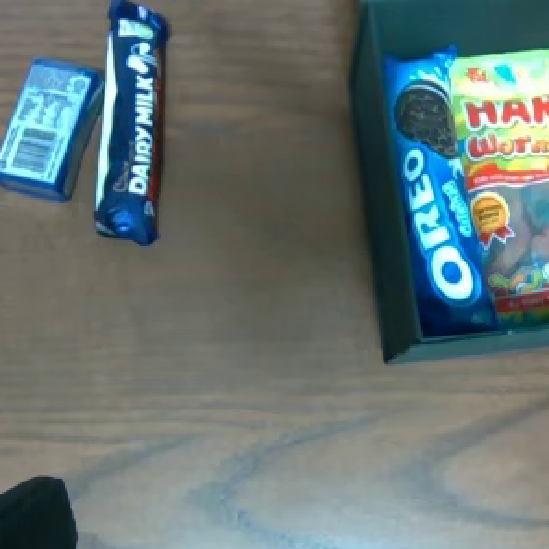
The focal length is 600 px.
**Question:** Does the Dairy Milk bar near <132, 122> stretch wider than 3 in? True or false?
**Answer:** false

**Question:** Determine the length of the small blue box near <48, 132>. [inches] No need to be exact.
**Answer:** 3 in or so.

